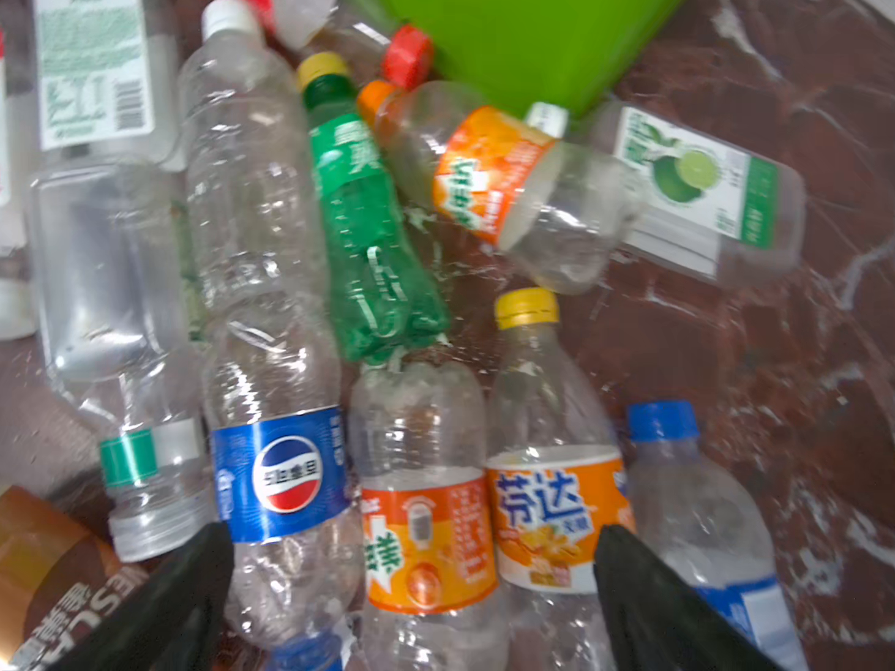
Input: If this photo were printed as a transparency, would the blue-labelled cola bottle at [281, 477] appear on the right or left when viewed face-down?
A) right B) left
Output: A
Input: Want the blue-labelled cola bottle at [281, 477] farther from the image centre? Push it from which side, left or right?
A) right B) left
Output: A
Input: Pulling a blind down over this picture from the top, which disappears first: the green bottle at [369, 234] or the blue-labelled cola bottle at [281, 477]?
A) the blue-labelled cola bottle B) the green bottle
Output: B
